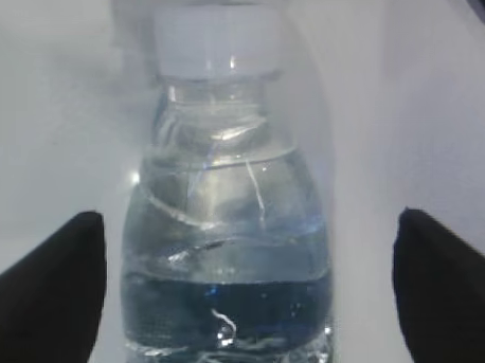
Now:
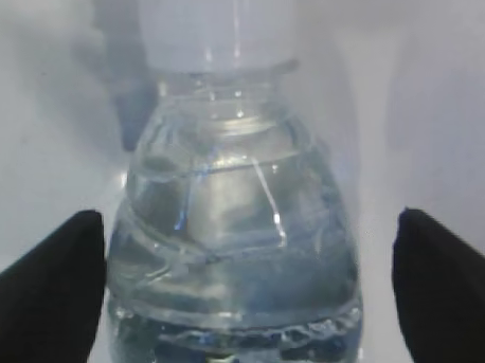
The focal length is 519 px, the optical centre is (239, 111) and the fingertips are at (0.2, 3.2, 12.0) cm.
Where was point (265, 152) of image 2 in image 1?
[255, 152]
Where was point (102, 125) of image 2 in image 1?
[120, 125]
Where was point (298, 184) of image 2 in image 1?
[282, 181]
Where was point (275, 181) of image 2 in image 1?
[264, 178]
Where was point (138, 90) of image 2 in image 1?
[151, 95]
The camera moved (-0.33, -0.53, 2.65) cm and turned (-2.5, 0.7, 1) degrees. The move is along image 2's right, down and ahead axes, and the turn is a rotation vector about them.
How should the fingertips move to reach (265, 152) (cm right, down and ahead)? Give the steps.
Match in image 1: (255, 152)
Lens distortion: small
With the camera's turn undone = (255, 152) rotated by (2.5, -0.7, -1) degrees = (249, 129)
Parallax in y = 129 - 152 = -23 px
Pixels from centre = 129 - 111 = 18 px
Depth = (focal length * move down - pixels from centre * move ahead) / parallax = (519 * (-0.53) - 18 * 2.65) / (-23) = (-275.07 - 47.7) / (-23) = -322.77 / (-23) = 14.0 cm
Right of the camera = (x - centre x) * depth / focal length = (265 - 239) * 14.0 / 519 = 0.7 cm
Down from the camera = (y - centre y) * depth / focal length = (152 - 111) * 14.0 / 519 = 1.1 cm
Offset = (right, down, depth) - fingertips = (0.7, 1.1, 14.0) - (0.2, 3.2, 12.0) = (0.5, -2.1, 2.0) cm
Would closing now pinch that exact spot? no
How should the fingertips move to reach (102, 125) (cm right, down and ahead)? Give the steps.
Match in image 1: (120, 125)
Lens distortion: small, but the parallax is too slight for a reliable depth
Depth: about 14.4 cm
Right of the camera = (x - centre x) * depth / focal length = (102 - 239) * 14.4 / 519 = -3.8 cm
Down from the camera = (y - centre y) * depth / focal length = (125 - 111) * 14.4 / 519 = 0.4 cm
Offset = (right, down, depth) - fingertips = (-3.8, 0.4, 14.4) - (0.2, 3.2, 12.0) = (-4.0, -2.8, 2.4) cm
Would closing now pinch that exact spot? no
